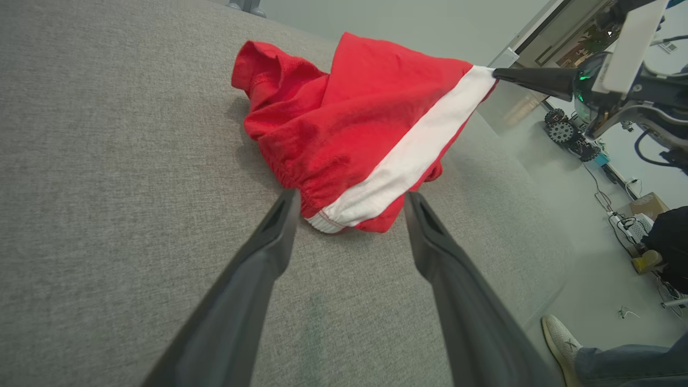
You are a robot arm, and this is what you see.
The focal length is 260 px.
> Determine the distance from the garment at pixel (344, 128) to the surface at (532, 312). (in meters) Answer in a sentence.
It's about 0.305m.
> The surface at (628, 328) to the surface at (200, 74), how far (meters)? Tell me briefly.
About 1.872m apart.
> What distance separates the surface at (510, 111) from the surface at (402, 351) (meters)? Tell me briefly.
Around 2.713m, point to point.
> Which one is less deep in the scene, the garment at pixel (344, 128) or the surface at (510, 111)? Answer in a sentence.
The garment at pixel (344, 128) is the nearer one.
